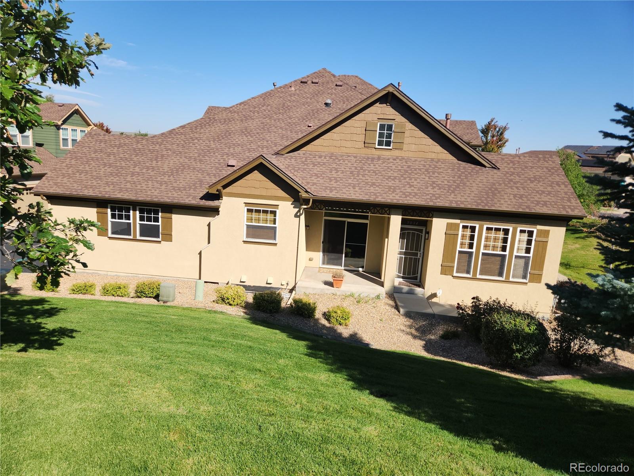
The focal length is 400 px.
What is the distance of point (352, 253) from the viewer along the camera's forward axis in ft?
58.6

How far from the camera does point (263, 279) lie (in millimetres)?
15914

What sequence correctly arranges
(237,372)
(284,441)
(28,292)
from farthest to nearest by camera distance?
1. (28,292)
2. (237,372)
3. (284,441)

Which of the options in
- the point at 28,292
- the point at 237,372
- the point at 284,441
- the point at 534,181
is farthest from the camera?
the point at 534,181

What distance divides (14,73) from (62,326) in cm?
650

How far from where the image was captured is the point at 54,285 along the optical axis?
5645mm

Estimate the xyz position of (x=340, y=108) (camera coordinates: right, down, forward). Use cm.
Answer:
(124, -692, 2108)

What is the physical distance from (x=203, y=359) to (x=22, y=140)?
2890 centimetres

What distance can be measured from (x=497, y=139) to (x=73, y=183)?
32.6 meters

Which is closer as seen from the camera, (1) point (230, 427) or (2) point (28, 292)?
(1) point (230, 427)

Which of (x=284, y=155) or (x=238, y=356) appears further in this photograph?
(x=284, y=155)

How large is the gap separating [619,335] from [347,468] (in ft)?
19.2

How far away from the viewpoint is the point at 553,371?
10906 millimetres

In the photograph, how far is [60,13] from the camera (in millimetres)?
5379

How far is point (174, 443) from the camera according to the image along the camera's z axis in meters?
5.07

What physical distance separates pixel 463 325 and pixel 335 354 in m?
5.60

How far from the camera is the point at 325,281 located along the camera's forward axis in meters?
16.1

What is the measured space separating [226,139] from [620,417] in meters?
17.6

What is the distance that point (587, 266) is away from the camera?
25.5 m

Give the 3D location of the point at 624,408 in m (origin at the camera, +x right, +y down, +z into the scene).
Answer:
(6.10, 3.38, 7.85)

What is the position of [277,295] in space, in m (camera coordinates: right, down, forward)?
(-1.37, 1.98, 13.60)

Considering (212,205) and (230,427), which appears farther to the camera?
(212,205)

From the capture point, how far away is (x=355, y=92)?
72.9 ft
